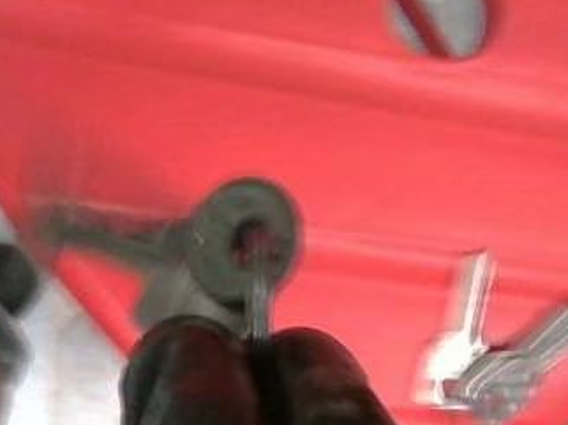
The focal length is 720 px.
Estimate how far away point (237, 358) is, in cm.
8.3
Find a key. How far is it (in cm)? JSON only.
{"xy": [455, 348], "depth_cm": 22.4}
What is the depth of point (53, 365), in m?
0.643
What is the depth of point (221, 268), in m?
0.110
